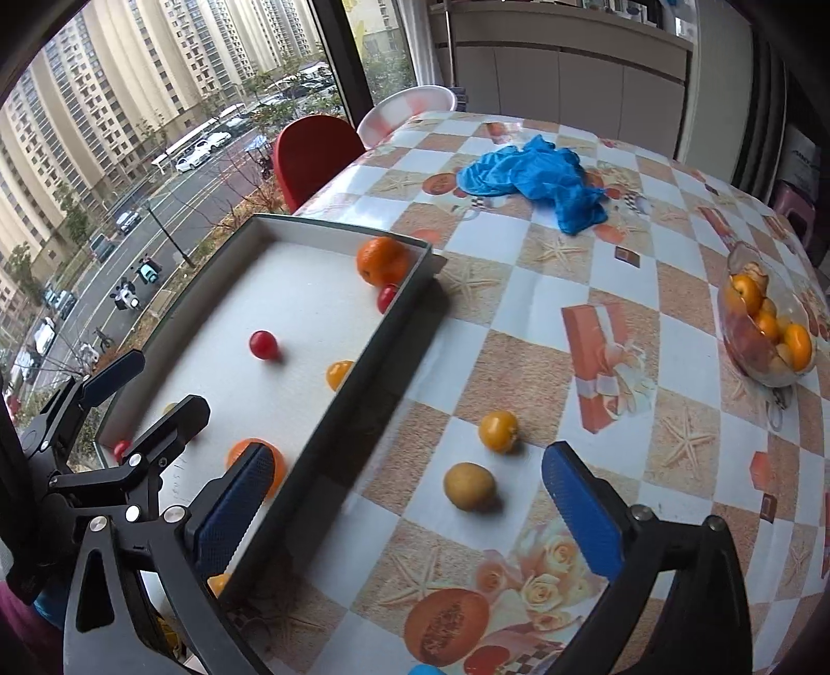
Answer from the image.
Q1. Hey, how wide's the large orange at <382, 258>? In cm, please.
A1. approximately 3.6 cm

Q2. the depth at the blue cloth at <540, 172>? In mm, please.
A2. approximately 251 mm

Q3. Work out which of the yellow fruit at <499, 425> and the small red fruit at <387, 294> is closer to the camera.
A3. the yellow fruit

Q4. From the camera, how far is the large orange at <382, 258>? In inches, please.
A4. approximately 8.5 in

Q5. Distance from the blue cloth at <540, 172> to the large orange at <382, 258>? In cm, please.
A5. approximately 18.6 cm

